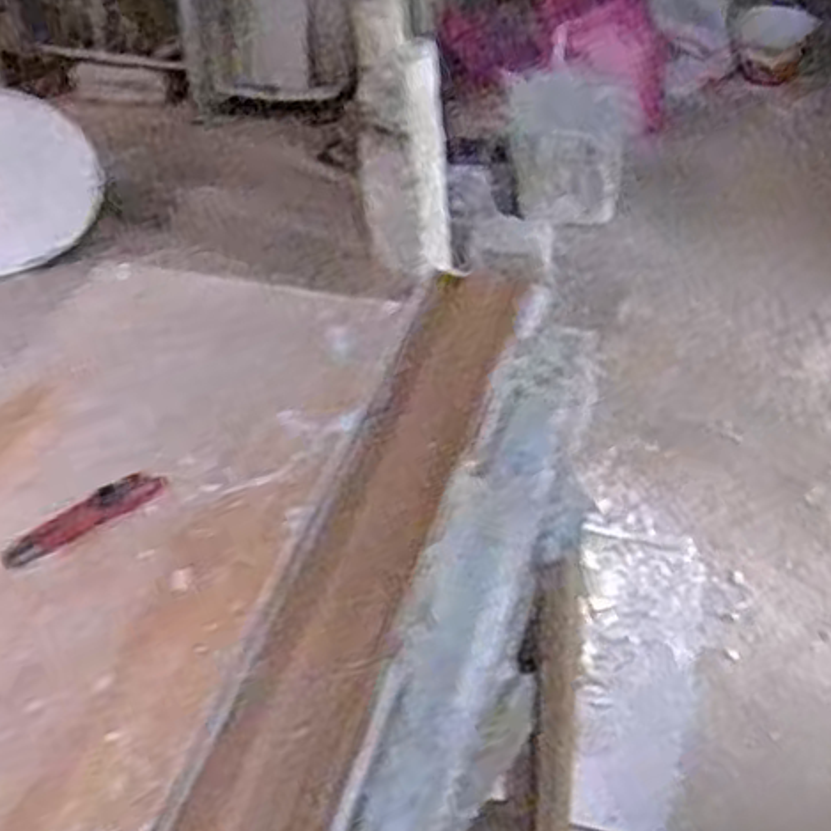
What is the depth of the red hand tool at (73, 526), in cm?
100.8
